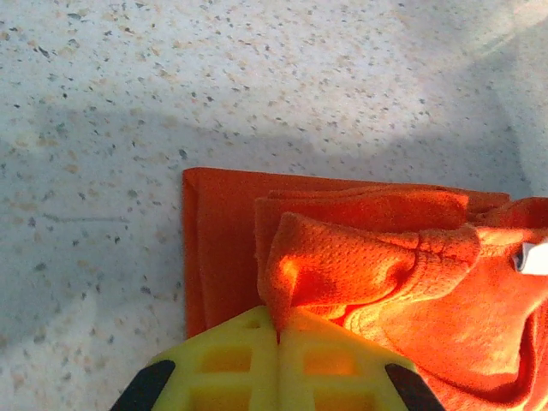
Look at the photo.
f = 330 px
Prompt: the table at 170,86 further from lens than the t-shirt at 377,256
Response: yes

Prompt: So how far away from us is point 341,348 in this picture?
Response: 6.9 centimeters

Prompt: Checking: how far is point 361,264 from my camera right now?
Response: 8.4 centimeters

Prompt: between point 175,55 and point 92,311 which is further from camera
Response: point 175,55

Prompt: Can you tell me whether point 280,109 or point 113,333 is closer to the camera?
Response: point 113,333

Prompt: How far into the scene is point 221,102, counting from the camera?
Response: 15.4 centimeters

